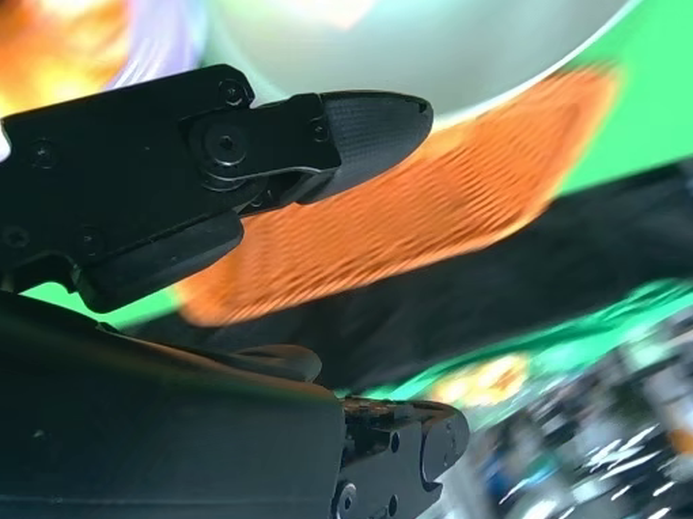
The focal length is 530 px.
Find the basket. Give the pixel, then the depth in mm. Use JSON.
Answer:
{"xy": [427, 209], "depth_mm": 438}

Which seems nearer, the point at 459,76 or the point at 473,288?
the point at 459,76

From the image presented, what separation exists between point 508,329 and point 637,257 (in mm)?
289

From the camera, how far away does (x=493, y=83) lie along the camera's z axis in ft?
0.911

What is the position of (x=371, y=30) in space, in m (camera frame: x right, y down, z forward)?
(0.014, -0.128, 0.298)

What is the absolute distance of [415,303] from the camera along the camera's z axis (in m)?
0.952

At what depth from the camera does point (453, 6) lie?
294 millimetres

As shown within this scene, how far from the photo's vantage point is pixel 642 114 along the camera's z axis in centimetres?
51.6

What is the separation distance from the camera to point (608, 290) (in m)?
0.949

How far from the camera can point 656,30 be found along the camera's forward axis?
0.404m

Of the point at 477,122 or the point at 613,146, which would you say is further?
the point at 613,146

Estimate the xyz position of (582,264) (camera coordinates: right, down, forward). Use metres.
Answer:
(0.437, 0.009, 0.970)

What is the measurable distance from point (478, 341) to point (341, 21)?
2.389 feet

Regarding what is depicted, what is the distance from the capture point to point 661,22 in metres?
0.398

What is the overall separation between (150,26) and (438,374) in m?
0.801

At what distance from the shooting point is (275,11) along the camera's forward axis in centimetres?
27.3

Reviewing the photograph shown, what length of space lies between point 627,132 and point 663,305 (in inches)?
23.45

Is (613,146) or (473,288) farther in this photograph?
(473,288)
